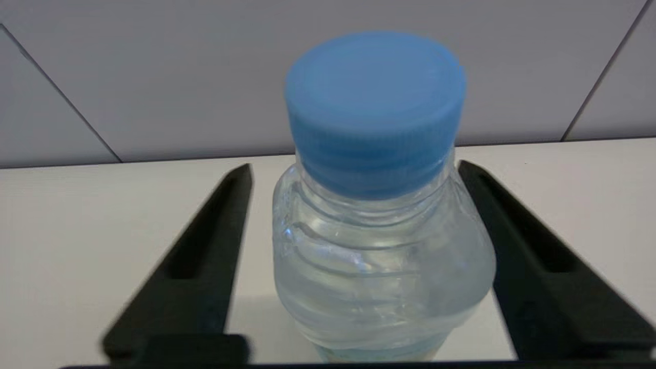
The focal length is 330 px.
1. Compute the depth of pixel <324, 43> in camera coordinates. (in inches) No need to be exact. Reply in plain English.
In camera coordinates, pixel <324, 43> has a depth of 8 inches.
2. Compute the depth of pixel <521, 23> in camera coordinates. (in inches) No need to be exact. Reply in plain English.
In camera coordinates, pixel <521, 23> has a depth of 8 inches.
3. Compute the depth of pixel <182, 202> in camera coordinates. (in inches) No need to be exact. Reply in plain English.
In camera coordinates, pixel <182, 202> has a depth of 11 inches.
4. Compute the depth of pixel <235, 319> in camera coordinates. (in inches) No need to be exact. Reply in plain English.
In camera coordinates, pixel <235, 319> has a depth of 8 inches.
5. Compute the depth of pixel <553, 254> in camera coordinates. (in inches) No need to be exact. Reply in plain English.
In camera coordinates, pixel <553, 254> has a depth of 3 inches.
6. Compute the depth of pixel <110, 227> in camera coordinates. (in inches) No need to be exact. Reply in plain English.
In camera coordinates, pixel <110, 227> has a depth of 10 inches.
